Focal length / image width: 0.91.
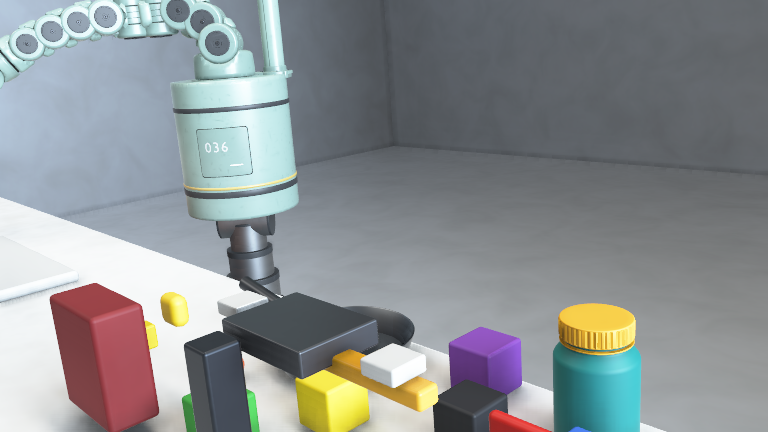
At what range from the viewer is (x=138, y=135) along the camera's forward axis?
19.452ft

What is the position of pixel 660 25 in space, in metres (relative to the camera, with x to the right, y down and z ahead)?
(2.190, -1.509, 5.553)

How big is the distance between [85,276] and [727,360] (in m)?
2.14

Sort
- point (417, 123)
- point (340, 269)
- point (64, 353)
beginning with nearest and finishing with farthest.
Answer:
point (64, 353)
point (340, 269)
point (417, 123)

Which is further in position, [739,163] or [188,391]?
[739,163]

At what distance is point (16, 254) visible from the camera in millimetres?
1445

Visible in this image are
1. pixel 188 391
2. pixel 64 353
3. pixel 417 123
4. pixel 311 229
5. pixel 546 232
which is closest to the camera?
pixel 64 353

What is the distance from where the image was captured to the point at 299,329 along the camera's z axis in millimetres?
485

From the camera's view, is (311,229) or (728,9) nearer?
(311,229)

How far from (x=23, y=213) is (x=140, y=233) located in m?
3.00

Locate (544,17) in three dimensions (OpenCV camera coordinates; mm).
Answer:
(1438, -1778, 6281)

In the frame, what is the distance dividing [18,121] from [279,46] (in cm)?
429.4

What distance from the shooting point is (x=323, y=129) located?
23.952 ft

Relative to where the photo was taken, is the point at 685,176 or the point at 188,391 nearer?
the point at 188,391

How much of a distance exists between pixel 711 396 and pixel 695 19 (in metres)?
3.97

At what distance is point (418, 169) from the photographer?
6490mm

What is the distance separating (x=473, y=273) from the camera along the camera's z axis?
3557mm

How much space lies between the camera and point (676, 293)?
310.3 cm

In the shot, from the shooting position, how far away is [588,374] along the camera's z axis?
62.8 centimetres

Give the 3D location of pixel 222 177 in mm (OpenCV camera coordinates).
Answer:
(-392, -93, 1700)

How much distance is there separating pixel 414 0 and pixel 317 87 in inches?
54.41

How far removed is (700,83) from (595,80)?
89.7 centimetres

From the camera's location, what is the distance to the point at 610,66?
593.1 centimetres
